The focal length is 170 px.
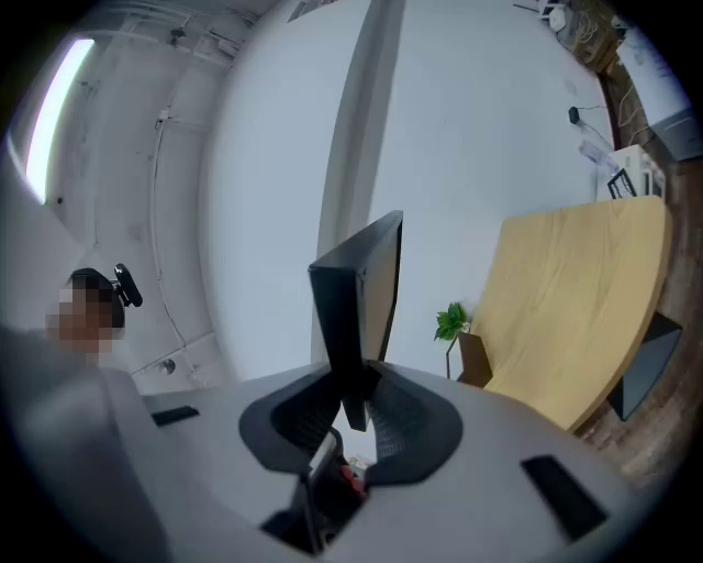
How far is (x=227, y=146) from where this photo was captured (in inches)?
35.94

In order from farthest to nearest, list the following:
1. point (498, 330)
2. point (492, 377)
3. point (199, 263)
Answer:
point (199, 263) → point (498, 330) → point (492, 377)

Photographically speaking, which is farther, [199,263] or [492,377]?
[199,263]

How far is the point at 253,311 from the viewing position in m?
1.17

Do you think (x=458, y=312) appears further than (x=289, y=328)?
No

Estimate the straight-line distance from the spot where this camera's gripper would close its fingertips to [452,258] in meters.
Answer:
0.74

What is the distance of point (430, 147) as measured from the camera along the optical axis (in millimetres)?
582

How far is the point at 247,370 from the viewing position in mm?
1601

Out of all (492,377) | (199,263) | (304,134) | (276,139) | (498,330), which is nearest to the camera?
(492,377)

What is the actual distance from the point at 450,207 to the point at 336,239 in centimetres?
58.3

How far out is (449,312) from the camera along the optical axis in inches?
27.89

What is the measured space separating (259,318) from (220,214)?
92.6cm

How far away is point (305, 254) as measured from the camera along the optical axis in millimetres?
789

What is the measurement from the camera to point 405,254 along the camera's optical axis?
0.76 meters

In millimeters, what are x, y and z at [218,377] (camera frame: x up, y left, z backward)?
(-1535, 2156, -1981)

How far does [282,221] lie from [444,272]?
2.759ft

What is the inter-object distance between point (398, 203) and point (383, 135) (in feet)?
1.18

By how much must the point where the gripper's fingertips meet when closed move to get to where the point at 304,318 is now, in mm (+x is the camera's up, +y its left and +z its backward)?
(-156, 268, -799)

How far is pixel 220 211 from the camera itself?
1.10 metres

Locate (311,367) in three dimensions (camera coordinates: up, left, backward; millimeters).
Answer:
(-53, 26, -94)

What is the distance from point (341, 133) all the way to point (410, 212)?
0.49m

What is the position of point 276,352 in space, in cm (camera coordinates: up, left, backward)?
(-55.1, 59.8, -116.1)

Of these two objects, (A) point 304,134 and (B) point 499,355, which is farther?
(A) point 304,134

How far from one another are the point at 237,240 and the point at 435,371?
5.113 ft

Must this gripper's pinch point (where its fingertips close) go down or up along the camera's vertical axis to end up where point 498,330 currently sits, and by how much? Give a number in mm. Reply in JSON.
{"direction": "down", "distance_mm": 109}

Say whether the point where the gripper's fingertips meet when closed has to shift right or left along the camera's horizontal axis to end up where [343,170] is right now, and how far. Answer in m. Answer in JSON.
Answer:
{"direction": "left", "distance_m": 0.044}

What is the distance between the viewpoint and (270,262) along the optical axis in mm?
925
